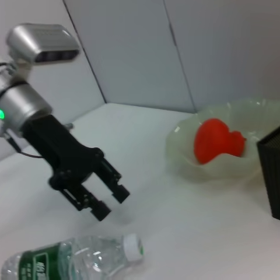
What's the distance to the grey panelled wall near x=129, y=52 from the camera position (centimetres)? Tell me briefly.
The depth of the grey panelled wall near x=129, y=52 is 90.1 cm.
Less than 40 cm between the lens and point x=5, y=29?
no
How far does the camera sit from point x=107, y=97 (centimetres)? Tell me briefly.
The z-distance from the camera to point x=107, y=97 is 111.2 cm.
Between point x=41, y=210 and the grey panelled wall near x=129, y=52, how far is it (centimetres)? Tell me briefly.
The distance of the grey panelled wall near x=129, y=52 from point x=41, y=210 is about 45.4 cm.
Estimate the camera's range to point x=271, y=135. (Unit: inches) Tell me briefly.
Point x=271, y=135 appears at a camera distance of 16.2 in.
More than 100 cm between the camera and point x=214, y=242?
no
